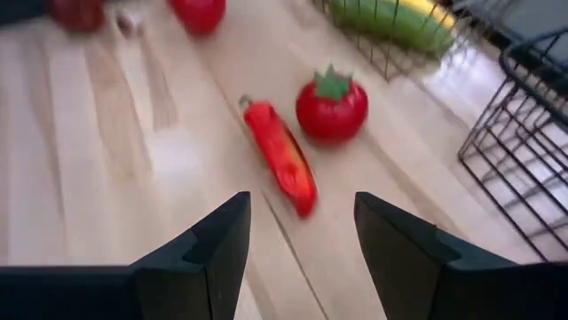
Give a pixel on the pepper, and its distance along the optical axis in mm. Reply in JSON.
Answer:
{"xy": [282, 160], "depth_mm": 257}

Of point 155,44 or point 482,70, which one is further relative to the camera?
point 155,44

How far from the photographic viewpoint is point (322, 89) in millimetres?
258

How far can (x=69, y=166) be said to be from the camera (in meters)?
0.295

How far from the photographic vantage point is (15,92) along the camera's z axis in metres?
0.351

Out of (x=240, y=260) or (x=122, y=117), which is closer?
(x=240, y=260)

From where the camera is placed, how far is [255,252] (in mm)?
247

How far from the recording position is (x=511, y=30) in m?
0.365

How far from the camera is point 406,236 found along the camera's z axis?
75 mm

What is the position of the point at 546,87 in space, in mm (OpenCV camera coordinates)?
(313, -82, 338)

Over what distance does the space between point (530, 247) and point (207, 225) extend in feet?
0.961

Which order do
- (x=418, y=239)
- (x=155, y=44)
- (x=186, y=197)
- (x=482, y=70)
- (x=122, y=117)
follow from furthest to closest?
(x=155, y=44)
(x=482, y=70)
(x=122, y=117)
(x=186, y=197)
(x=418, y=239)

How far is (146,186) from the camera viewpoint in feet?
0.924

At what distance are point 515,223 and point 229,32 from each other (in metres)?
0.394

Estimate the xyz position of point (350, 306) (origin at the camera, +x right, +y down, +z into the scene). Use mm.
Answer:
(53, 116, 225)

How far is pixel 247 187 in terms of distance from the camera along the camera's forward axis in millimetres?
280

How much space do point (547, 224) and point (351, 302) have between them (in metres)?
0.191

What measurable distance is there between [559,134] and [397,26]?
0.693 feet
